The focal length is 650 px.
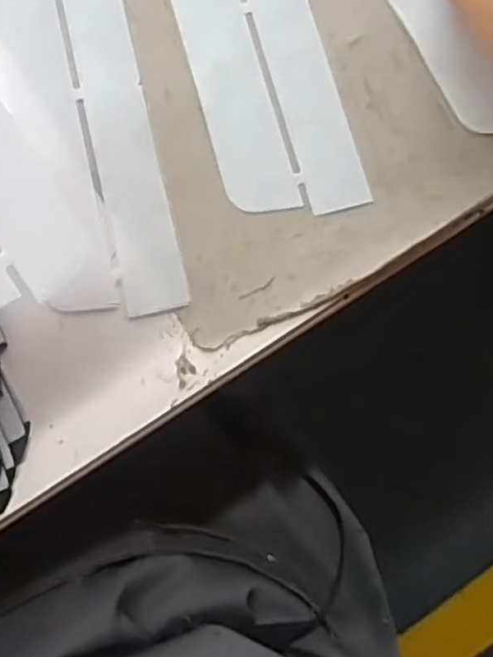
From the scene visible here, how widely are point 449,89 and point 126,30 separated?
0.169m

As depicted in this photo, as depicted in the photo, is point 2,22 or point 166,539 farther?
point 166,539

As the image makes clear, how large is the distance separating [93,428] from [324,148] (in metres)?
0.178

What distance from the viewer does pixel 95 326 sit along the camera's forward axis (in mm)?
309

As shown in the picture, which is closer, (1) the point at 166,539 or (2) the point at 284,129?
(2) the point at 284,129

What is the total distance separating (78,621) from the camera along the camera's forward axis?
0.352m

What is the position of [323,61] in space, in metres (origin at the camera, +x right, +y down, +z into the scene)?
(0.039, -0.139, 0.330)

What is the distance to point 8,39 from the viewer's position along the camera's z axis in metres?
0.305

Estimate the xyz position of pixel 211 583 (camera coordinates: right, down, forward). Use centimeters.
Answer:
(-2.2, 13.5, 37.7)

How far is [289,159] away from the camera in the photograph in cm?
32.6

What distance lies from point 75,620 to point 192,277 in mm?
191

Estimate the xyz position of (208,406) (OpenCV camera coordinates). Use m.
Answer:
(-0.031, 0.054, 0.493)

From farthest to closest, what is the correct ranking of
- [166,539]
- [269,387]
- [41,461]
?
1. [269,387]
2. [166,539]
3. [41,461]

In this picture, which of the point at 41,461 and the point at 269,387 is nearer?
the point at 41,461

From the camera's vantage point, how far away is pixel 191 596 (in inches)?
14.61

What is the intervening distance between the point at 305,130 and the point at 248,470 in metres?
0.259

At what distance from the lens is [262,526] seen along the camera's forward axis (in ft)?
1.521

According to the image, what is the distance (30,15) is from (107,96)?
60 mm

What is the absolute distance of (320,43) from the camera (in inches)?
13.02

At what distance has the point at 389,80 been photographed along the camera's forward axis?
1.098 ft

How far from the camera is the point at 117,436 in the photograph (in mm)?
308

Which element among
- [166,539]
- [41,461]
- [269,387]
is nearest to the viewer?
[41,461]

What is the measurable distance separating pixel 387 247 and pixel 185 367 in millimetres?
112
